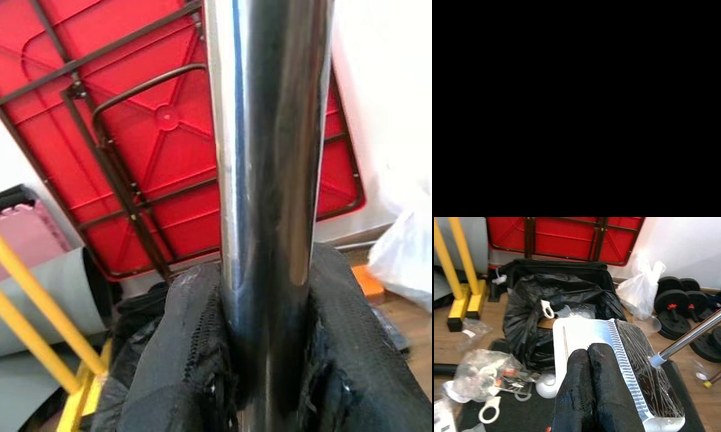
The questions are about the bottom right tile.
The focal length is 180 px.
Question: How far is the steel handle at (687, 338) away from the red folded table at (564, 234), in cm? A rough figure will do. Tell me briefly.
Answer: About 88 cm, straight-line.

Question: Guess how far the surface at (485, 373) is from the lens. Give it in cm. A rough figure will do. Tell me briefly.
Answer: About 71 cm from the camera.

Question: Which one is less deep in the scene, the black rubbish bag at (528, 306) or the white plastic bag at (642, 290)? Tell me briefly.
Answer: The black rubbish bag, by the look of it.

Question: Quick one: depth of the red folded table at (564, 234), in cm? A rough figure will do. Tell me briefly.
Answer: About 101 cm.

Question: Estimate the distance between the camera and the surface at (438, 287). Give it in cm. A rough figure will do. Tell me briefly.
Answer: Close to 87 cm.

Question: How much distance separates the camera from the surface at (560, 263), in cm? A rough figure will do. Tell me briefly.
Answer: 85 cm, roughly.

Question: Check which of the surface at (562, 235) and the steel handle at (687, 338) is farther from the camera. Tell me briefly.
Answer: Looks like the surface at (562, 235).

